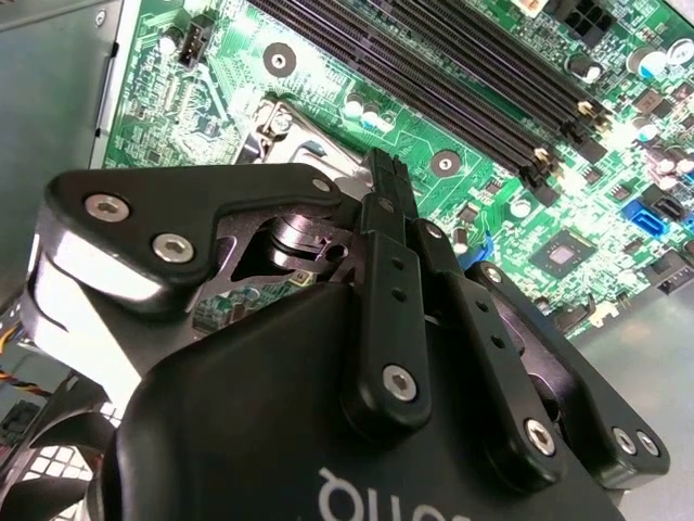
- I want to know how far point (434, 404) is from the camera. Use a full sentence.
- Seen from the camera, point (434, 404) lies at a depth of 0.080 metres.
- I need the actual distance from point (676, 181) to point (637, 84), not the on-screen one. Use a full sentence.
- Point (676, 181) and point (637, 84) sit about 0.039 metres from each other.
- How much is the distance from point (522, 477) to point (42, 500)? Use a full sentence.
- Point (522, 477) and point (42, 500) sit about 0.170 metres from each other.
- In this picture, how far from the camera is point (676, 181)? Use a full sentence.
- Seen from the camera, point (676, 181) lies at a depth of 0.158 metres.
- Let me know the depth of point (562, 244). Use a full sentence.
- The z-distance from the camera to point (562, 244) is 0.194 metres.
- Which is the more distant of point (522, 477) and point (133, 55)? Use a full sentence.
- Comparing how far point (522, 477) and point (133, 55) are from the camera, the farther is point (133, 55).
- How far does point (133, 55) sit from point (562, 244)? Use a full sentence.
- Between point (562, 244) and point (133, 55), the distance is 0.194 metres.
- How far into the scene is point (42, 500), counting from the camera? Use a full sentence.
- Point (42, 500) sits 0.153 metres from the camera.
